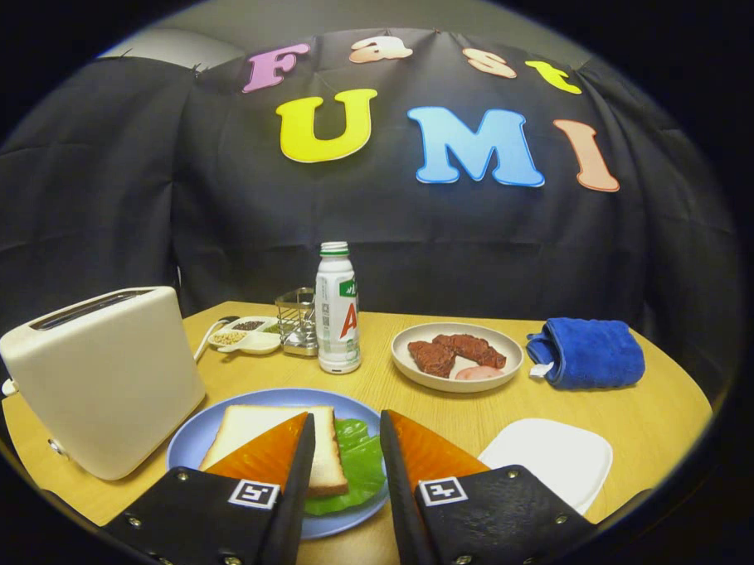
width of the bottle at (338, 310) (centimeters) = 5.8
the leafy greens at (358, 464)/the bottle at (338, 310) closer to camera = leafy greens
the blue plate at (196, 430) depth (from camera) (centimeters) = 22.2
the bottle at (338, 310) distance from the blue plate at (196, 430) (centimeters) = 24.7
